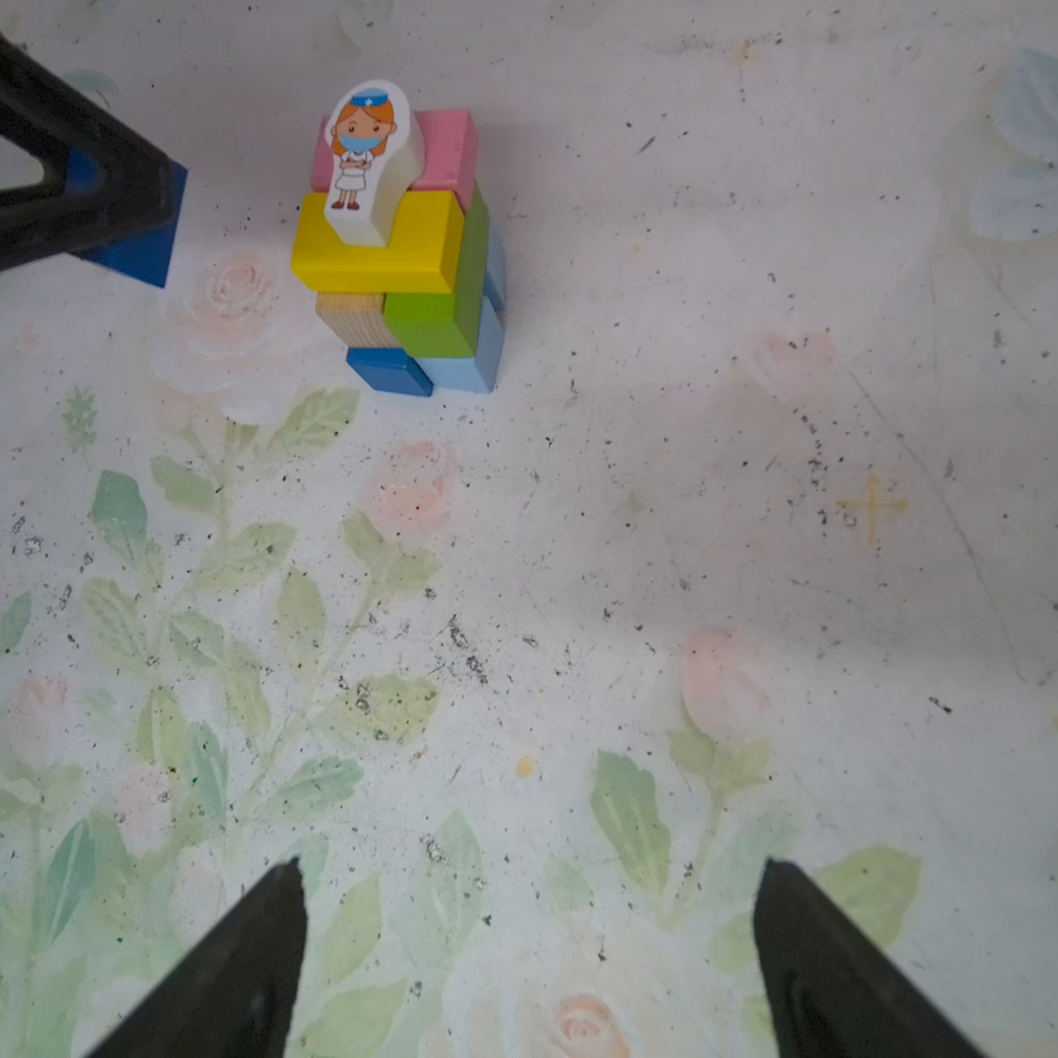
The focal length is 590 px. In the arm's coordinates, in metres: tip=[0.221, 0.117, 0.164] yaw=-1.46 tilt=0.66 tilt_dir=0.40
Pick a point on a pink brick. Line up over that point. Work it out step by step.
Pink brick: pixel (450, 129)
Going straight down, the gripper lands at: (608, 750)
Gap right in the image ~ -0.047 m
Gap up in the image ~ 0.213 m
Image right, in the arm's axes = (cos(yaw), sin(yaw)) = (cos(-1.46), sin(-1.46)) = (0.111, -0.994)
Image up, in the arm's axes = (-sin(yaw), cos(yaw)) = (0.994, 0.111)
Move = gap right * image right + gap up * image up = -0.047 * (0.111, -0.994) + 0.213 * (0.994, 0.111) = (0.207, 0.070) m
Goal = tip + move = (0.221, 0.117) + (0.207, 0.070) = (0.428, 0.187) m
Distance to move = sqrt(0.207**2 + 0.070**2) = 0.219 m
Lined up before the move (within 0.02 m)? 0.219 >= 0.02, so no
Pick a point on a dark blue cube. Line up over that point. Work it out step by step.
Dark blue cube: pixel (385, 369)
Going straight down, the gripper lands at: (608, 750)
Gap right in the image ~ -0.094 m
Gap up in the image ~ 0.154 m
Image right, in the arm's axes = (cos(yaw), sin(yaw)) = (cos(-1.46), sin(-1.46)) = (0.111, -0.994)
Image up, in the arm's axes = (-sin(yaw), cos(yaw)) = (0.994, 0.111)
Move = gap right * image right + gap up * image up = -0.094 * (0.111, -0.994) + 0.154 * (0.994, 0.111) = (0.143, 0.111) m
Goal = tip + move = (0.221, 0.117) + (0.143, 0.111) = (0.364, 0.228) m
Distance to move = sqrt(0.143**2 + 0.111**2) = 0.181 m
Lined up before the move (within 0.02 m)? 0.181 >= 0.02, so no
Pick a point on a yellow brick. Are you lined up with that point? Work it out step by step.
Yellow brick: pixel (415, 266)
Going straight down, the gripper lands at: (608, 750)
Gap right in the image ~ -0.059 m
Gap up in the image ~ 0.165 m
Image right, in the arm's axes = (cos(yaw), sin(yaw)) = (cos(-1.46), sin(-1.46)) = (0.111, -0.994)
Image up, in the arm's axes = (-sin(yaw), cos(yaw)) = (0.994, 0.111)
Move = gap right * image right + gap up * image up = -0.059 * (0.111, -0.994) + 0.165 * (0.994, 0.111) = (0.157, 0.077) m
Goal = tip + move = (0.221, 0.117) + (0.157, 0.077) = (0.378, 0.194) m
Distance to move = sqrt(0.157**2 + 0.077**2) = 0.175 m
Lined up (within 0.02 m)? 0.175 >= 0.02, so no
